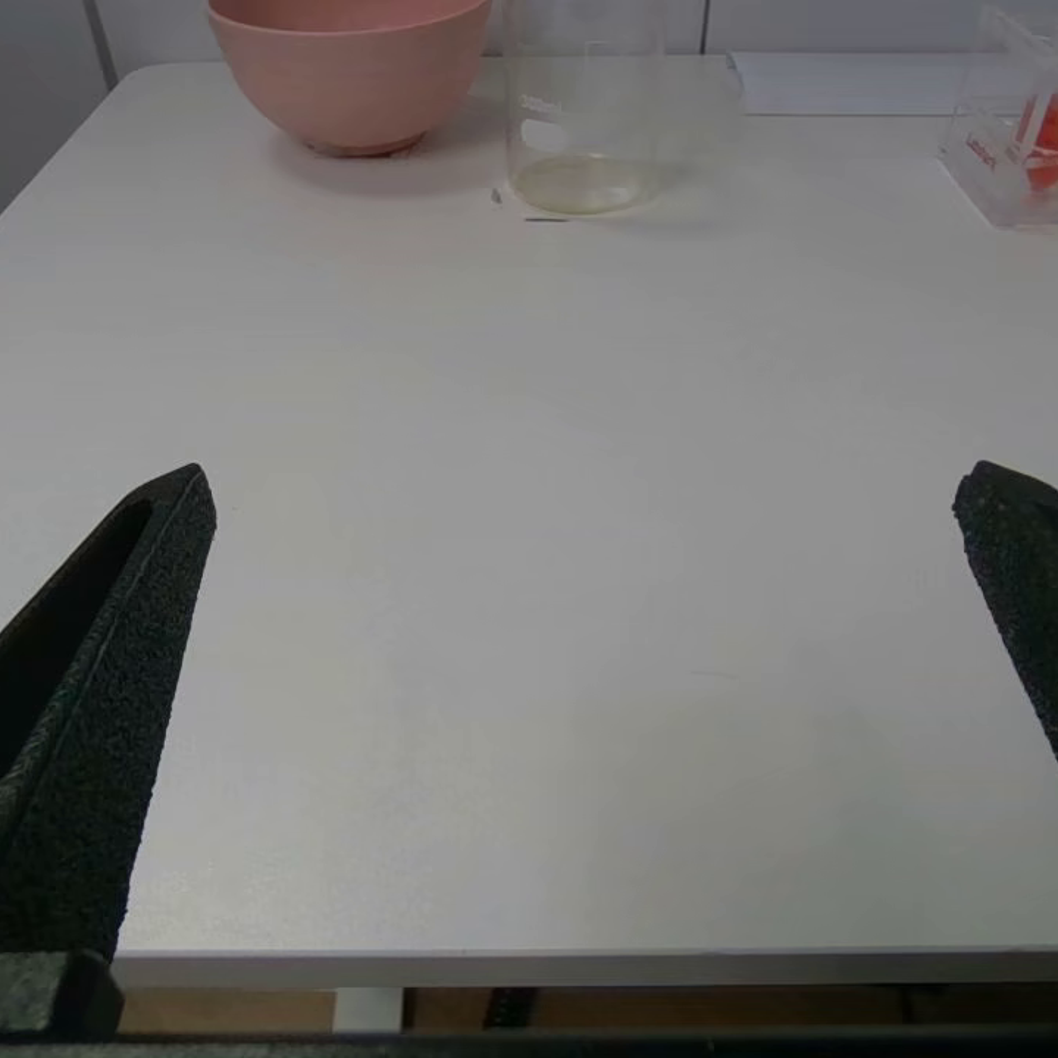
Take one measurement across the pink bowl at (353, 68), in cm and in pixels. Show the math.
True size: about 12.2 cm
Opposite edges: (235, 78), (473, 78)
Size in the image = 473 - 235 = 238 px
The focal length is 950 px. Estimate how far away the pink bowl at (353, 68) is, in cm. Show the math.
Distance from the camera = focal length * true size / size in the image = 950 * 12.2 / 238 = 48.7 cm
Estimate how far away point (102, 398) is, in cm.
36.1
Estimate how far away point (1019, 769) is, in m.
0.239
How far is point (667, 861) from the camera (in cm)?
22.3
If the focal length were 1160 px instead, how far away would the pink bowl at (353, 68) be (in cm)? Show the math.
Distance from the camera = focal length * true size / size in the image = 1160 * 12.2 / 238 = 59.5 cm
